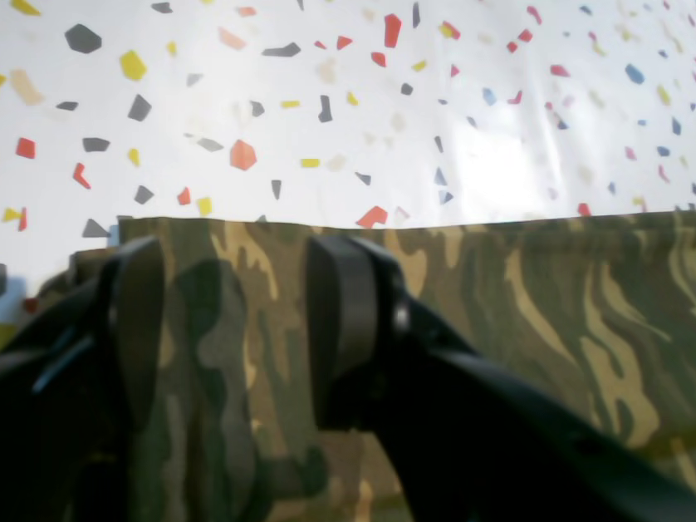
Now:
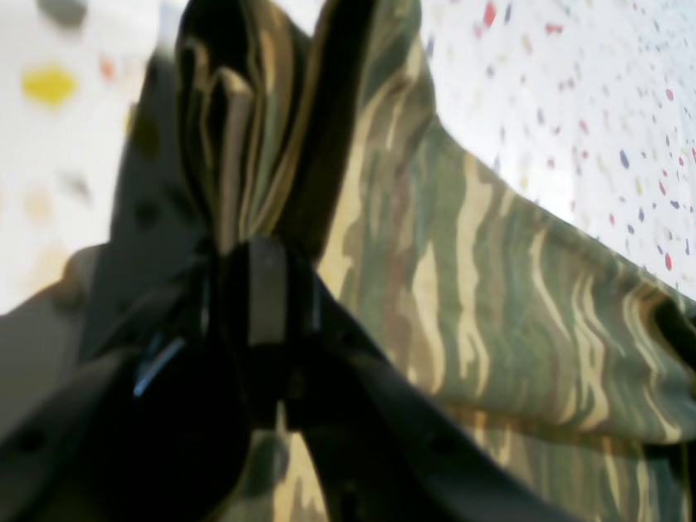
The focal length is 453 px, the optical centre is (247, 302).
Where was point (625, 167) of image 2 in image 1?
[639, 82]
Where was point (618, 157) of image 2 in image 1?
[624, 76]
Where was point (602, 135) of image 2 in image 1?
[592, 64]
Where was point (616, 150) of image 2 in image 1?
[620, 70]
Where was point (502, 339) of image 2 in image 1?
hidden
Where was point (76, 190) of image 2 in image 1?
hidden
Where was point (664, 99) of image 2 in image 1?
out of view
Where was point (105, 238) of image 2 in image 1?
hidden
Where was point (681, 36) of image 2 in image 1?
out of view
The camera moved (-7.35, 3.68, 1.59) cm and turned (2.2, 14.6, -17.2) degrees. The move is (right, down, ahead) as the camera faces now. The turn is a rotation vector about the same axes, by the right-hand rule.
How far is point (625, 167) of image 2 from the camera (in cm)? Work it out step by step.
Match in image 1: (639, 82)
Lens distortion: too large to triangulate
Depth ≈ 30.2 cm
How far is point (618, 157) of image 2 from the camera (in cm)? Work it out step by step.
Match in image 1: (624, 76)
Lens distortion: too large to triangulate
Depth ≈ 29.7 cm
